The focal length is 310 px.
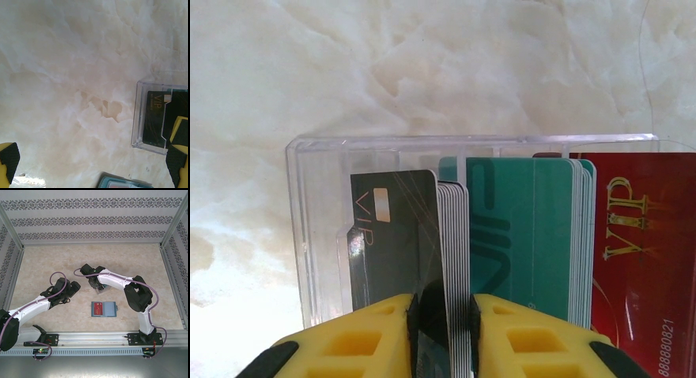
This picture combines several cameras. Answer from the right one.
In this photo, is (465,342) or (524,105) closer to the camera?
(465,342)

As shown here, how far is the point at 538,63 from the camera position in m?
0.15

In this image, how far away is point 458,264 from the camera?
0.277 ft

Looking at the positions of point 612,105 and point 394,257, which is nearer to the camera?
point 394,257

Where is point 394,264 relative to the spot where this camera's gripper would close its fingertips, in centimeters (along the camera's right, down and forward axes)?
(-1.6, -1.3, 0.4)

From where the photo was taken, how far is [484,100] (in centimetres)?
14.7

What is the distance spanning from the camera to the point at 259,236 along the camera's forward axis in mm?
120

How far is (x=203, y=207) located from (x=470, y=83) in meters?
0.12

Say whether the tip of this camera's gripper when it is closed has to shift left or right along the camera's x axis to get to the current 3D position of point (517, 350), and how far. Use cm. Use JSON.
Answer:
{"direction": "right", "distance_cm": 1.6}

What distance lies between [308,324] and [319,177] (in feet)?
0.21

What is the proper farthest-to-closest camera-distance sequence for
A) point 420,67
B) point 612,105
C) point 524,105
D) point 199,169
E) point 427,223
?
point 612,105
point 524,105
point 420,67
point 199,169
point 427,223

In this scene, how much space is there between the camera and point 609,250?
0.12 metres

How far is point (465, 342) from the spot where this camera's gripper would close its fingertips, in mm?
11

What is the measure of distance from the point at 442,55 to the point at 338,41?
0.143ft

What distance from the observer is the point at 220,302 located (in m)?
0.12

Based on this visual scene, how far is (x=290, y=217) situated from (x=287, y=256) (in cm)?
1.6

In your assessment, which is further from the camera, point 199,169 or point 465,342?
point 199,169

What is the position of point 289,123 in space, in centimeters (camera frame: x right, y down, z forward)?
(-5.9, -2.7, 11.9)

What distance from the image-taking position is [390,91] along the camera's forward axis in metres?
0.13

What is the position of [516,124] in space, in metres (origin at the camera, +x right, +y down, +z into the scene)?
(0.036, -0.034, 0.155)

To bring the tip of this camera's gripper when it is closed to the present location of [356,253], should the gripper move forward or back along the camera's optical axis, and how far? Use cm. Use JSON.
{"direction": "forward", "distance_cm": 2.2}

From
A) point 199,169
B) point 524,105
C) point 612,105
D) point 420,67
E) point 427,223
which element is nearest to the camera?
point 427,223

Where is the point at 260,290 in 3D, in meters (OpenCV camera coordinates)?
(-0.073, 0.039, 0.123)

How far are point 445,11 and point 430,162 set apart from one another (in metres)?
0.07

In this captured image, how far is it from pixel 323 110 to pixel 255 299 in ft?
0.26

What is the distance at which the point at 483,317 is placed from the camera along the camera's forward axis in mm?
73

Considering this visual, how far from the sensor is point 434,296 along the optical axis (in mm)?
85
